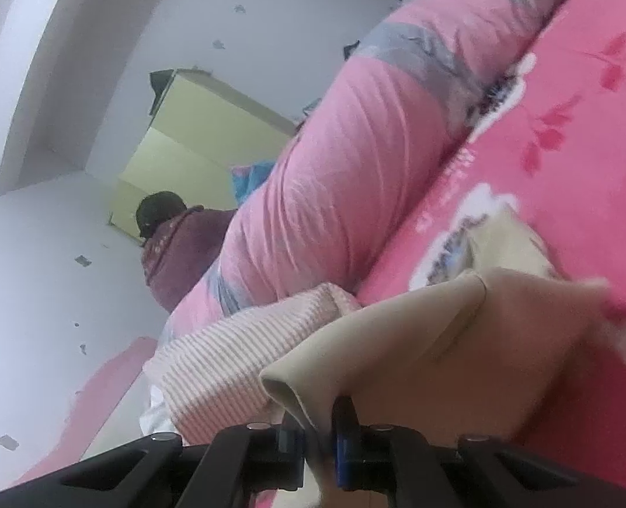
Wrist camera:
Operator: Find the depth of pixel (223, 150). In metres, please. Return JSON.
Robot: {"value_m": 2.274}
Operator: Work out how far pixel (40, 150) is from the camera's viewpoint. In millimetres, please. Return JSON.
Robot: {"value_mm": 2744}
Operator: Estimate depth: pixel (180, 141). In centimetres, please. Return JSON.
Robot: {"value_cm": 227.3}
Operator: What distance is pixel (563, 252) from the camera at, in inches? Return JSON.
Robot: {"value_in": 13.2}
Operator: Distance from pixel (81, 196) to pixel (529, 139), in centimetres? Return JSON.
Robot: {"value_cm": 277.5}
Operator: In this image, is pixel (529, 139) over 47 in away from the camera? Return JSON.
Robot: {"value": false}
